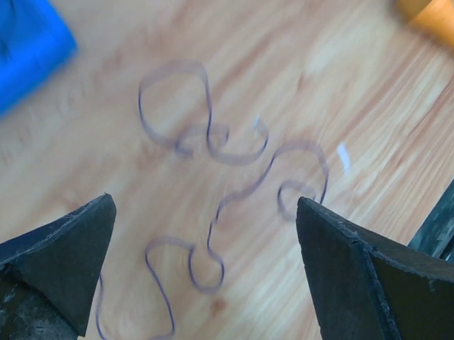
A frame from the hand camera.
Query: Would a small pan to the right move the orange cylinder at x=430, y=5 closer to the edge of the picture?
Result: no
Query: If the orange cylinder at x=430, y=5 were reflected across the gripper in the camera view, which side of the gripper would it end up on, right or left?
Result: left
